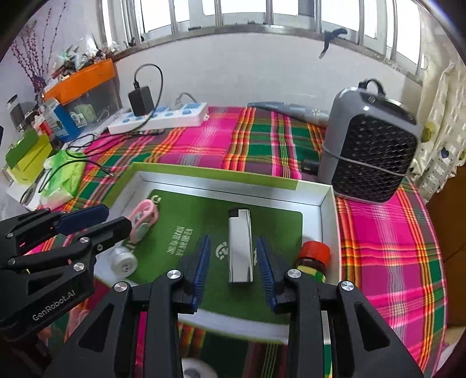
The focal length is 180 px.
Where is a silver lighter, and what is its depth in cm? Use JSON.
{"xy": [240, 242], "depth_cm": 15.6}
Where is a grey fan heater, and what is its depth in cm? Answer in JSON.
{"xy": [372, 137], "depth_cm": 12.2}
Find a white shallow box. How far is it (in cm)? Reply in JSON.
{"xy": [309, 198], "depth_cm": 18.0}
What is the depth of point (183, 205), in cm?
19.9
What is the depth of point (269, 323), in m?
0.116
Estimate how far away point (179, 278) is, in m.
0.075
